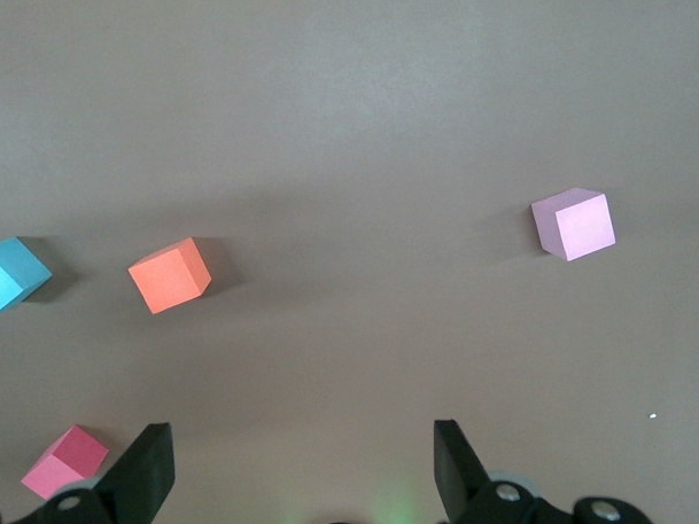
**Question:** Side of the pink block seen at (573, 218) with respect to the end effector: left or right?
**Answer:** right

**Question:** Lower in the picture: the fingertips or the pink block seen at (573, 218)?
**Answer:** the fingertips

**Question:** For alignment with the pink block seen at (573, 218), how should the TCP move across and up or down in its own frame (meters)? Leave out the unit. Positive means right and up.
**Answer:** [0.281, 0.074]

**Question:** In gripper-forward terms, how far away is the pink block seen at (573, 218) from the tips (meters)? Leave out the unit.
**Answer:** 0.338

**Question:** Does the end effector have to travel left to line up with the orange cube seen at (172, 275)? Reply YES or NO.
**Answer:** YES

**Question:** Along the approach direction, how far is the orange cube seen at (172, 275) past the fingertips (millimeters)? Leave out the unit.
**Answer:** 332

